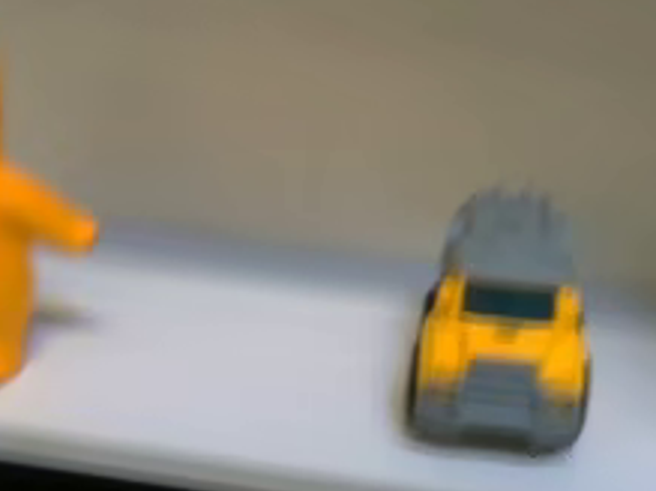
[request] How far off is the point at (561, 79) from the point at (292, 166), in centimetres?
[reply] ~14.0 centimetres
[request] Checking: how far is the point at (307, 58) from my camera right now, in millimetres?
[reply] ~471 millimetres
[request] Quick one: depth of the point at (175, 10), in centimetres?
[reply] ~47.9 centimetres
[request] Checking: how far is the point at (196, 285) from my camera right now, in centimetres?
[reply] ~45.8 centimetres
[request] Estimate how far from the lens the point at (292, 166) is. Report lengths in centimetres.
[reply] ~49.4 centimetres
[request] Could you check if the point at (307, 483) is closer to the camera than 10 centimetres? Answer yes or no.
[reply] no
